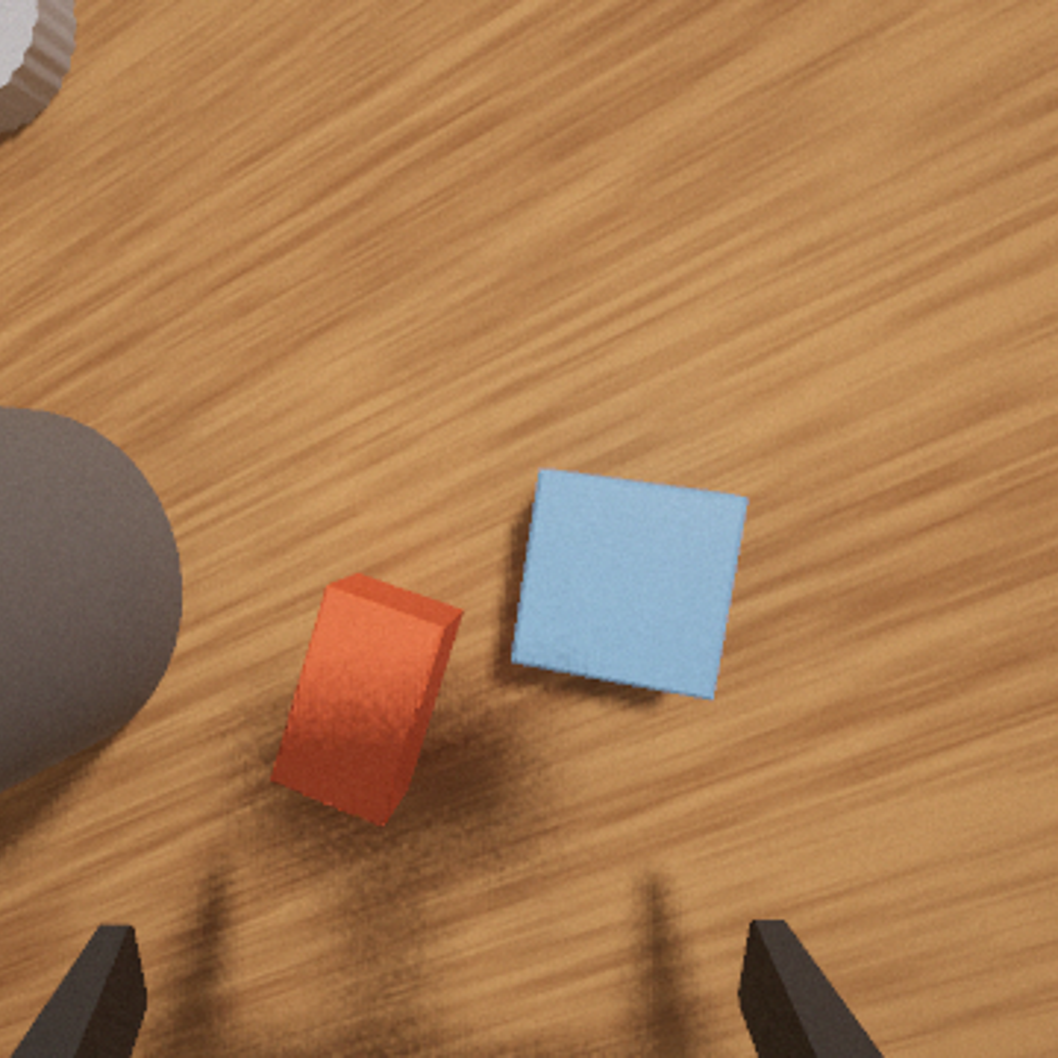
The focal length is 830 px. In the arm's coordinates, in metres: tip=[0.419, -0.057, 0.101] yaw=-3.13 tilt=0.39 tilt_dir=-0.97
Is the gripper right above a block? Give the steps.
Block: at (365, 695)
Where the gripper would land: (500, 797)
Gap right in the picture ≈ -0.025 m
Gap up in the picture ≈ 0.029 m
Picture right, in the arm's axes = (cos(yaw), sin(yaw)) = (cos(-3.13), sin(-3.13)) = (-1.000, -0.012)
Picture up, in the arm's axes = (-sin(yaw), cos(yaw)) = (0.012, -1.000)
Move = gap right * picture right + gap up * picture up = -0.025 * (-1.000, -0.012) + 0.029 * (0.012, -1.000) = (0.025, -0.029) m
Target = tip + move = (0.419, -0.057) + (0.025, -0.029) = (0.444, -0.086) m
Distance to move = sqrt(0.025^2 + (-0.029)^2) = 0.038 m
Lined up (within 0.02 m)? 0.038 >= 0.02, so no
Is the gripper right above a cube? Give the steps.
Cube: at (630, 580)
Where the gripper would land: (500, 797)
Gap right in the picture ≈ 0.028 m
Gap up in the picture ≈ 0.055 m
Picture right, in the arm's axes = (cos(yaw), sin(yaw)) = (cos(-3.13), sin(-3.13)) = (-1.000, -0.012)
Picture up, in the arm's axes = (-sin(yaw), cos(yaw)) = (0.012, -1.000)
Move = gap right * picture right + gap up * picture up = 0.028 * (-1.000, -0.012) + 0.055 * (0.012, -1.000) = (-0.027, -0.055) m
Target = tip + move = (0.419, -0.057) + (-0.027, -0.055) = (0.392, -0.112) m
Distance to move = sqrt((-0.027)^2 + (-0.055)^2) = 0.061 m
Lined up (within 0.02 m)? 0.061 >= 0.02, so no
